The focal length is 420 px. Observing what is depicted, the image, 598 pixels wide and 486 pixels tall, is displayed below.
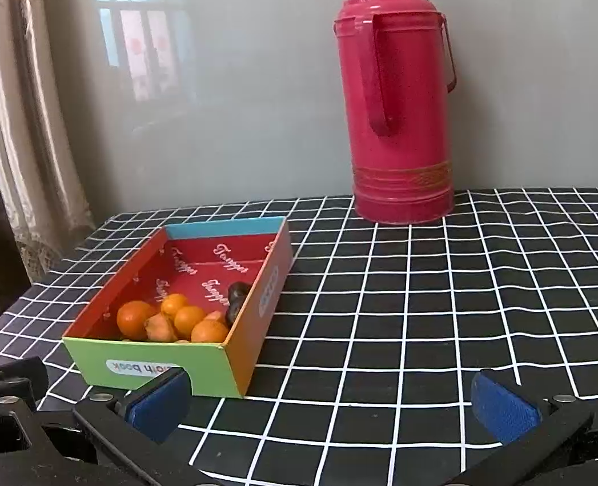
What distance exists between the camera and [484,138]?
64.8 centimetres

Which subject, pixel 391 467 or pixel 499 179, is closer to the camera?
pixel 391 467

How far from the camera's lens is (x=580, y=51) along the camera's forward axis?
1.779 ft

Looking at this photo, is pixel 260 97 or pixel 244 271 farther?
pixel 260 97

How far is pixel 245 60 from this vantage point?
2.273 ft

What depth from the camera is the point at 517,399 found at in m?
0.091

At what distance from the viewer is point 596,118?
578 millimetres

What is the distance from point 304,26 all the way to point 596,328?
0.608 m

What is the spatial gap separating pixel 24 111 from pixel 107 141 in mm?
198

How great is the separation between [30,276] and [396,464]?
0.868 meters

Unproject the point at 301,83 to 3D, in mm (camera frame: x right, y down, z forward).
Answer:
(1, -270, 689)

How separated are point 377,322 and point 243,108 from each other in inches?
19.22

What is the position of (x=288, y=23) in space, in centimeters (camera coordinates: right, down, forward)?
(-2.2, -36.7, 65.1)

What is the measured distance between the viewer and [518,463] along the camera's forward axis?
0.058 m

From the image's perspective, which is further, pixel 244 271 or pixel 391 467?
pixel 244 271

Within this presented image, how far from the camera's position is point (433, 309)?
0.403 metres

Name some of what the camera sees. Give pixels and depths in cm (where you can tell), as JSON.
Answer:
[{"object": "dark fruit", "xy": [237, 304]}, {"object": "tall red thermos", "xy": [399, 97], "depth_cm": 51.3}, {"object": "black-and-white cloth", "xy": [532, 308], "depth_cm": 37.2}]

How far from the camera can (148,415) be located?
97 mm
